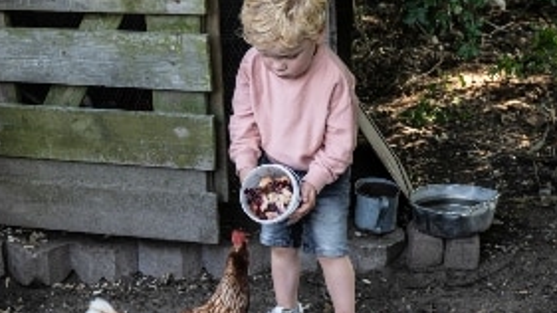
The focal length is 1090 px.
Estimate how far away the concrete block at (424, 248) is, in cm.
471.9
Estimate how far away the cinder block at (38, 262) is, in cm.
498.4
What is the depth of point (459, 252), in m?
4.688
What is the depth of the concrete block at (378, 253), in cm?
473.0
